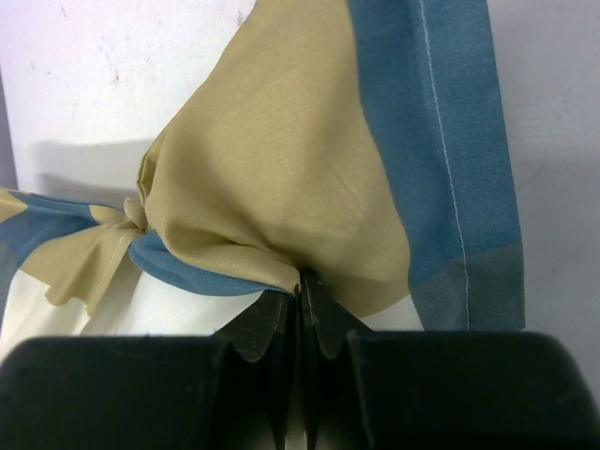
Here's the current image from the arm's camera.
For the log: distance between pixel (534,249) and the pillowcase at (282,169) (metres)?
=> 0.190
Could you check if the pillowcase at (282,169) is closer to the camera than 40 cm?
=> Yes.
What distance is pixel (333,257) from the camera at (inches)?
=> 6.6
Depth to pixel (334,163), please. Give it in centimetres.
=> 16.6
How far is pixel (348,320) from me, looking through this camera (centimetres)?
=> 8.9
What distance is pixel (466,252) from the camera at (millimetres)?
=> 178
